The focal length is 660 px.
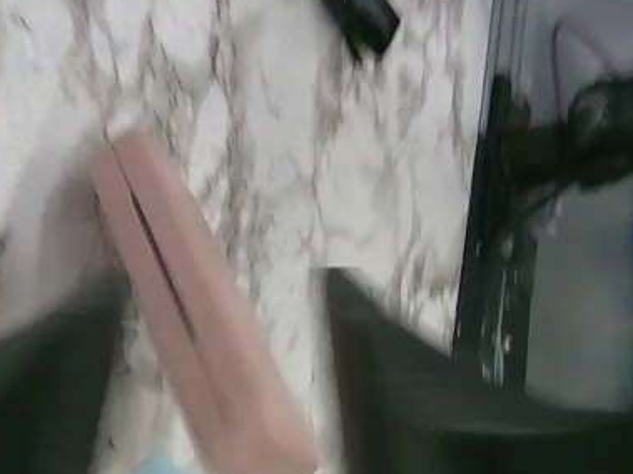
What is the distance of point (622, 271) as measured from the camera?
95.9 cm

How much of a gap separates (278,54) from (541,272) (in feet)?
1.427

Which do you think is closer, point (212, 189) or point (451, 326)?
point (212, 189)

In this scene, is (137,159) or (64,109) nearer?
(137,159)

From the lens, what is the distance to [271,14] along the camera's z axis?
44.2 centimetres

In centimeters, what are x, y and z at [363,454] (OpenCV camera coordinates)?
(0.6, 3.0, 9.4)

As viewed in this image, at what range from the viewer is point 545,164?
24.77 inches

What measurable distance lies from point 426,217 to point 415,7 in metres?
0.196

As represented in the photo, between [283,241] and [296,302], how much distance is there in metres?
0.041

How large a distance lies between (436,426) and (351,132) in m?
0.448

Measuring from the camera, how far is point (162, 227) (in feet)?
0.834

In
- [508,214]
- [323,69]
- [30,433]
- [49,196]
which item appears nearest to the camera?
[30,433]

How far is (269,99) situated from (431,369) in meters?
0.362

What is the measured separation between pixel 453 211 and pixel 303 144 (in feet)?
0.682

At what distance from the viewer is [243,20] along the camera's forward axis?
1.376 feet

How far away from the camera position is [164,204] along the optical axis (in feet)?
0.853

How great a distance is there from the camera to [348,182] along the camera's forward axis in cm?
49.0

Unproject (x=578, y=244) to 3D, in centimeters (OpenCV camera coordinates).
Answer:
(32.0, 0.8, 83.8)

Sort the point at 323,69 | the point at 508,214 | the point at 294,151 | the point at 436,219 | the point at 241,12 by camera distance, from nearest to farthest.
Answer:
1. the point at 241,12
2. the point at 294,151
3. the point at 323,69
4. the point at 436,219
5. the point at 508,214

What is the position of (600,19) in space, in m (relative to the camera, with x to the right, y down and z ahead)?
(0.369, -0.285, 0.872)

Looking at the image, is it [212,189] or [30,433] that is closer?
[30,433]

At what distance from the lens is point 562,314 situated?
77.5cm

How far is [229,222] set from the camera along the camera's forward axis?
1.287ft
